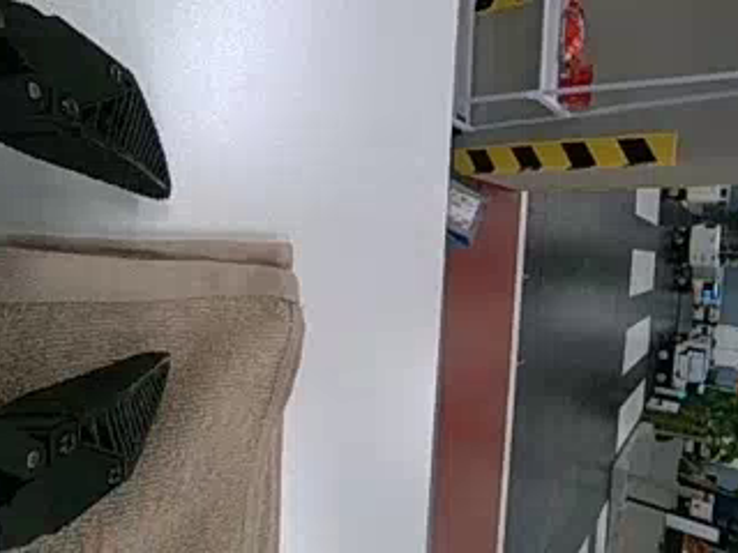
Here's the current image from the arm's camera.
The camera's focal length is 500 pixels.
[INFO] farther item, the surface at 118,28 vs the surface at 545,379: The surface at 545,379
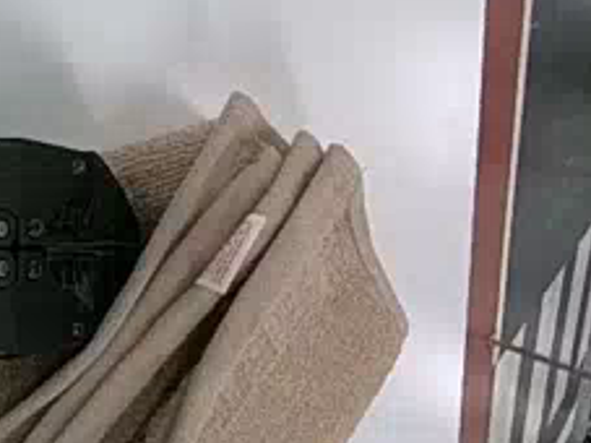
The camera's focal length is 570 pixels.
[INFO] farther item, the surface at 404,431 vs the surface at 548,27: The surface at 548,27
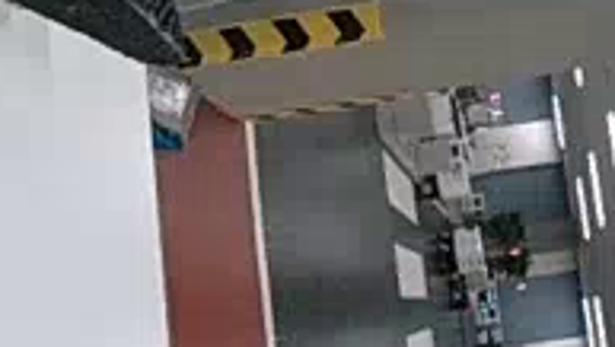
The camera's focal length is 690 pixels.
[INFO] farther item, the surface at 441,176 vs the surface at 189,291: The surface at 441,176
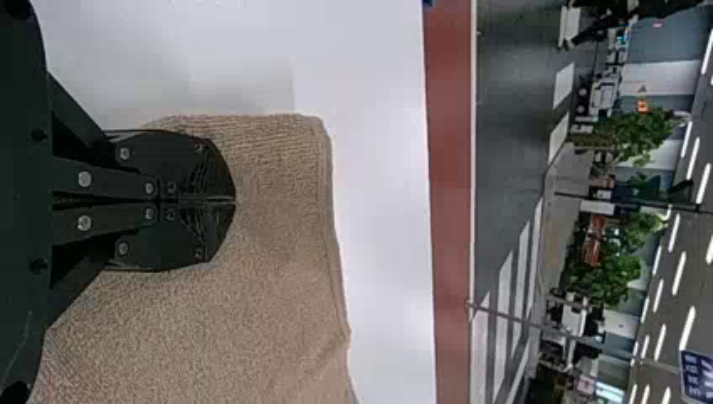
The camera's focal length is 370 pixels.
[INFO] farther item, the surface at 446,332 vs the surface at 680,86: The surface at 680,86
